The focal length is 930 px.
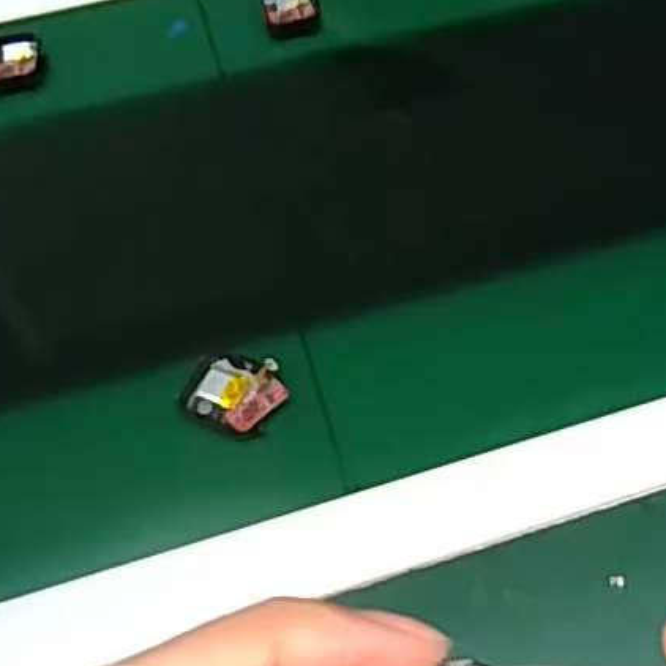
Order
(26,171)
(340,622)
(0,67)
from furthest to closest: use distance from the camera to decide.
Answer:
(26,171), (0,67), (340,622)

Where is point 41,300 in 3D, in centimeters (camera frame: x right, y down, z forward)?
(-28.2, -3.3, 92.5)

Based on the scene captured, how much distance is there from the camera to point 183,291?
0.952 metres

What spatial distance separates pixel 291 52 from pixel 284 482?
30.9cm

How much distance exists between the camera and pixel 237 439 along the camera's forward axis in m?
0.450

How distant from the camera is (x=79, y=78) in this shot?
2.050 ft

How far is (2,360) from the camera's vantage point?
0.892m

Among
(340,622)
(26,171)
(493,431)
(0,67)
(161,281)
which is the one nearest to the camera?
(340,622)

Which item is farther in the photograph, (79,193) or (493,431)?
(79,193)

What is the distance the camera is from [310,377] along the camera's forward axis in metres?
0.466

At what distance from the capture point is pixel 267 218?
96.4cm

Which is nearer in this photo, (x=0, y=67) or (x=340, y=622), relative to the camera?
(x=340, y=622)

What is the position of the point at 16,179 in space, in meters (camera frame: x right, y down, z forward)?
(-0.281, -0.138, 0.842)

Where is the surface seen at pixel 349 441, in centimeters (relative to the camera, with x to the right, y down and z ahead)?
(0.8, 5.1, 44.9)

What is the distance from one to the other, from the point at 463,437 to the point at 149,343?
59.9cm

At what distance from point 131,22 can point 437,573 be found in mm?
423

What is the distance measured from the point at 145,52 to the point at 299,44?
0.101 meters

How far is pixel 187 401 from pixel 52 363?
536 mm

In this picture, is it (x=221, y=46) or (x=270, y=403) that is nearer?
(x=270, y=403)

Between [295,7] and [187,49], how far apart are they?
0.078 meters

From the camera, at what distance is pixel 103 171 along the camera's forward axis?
874 mm

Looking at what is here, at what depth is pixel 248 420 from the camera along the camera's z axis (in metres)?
0.447

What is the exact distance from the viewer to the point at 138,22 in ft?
2.057
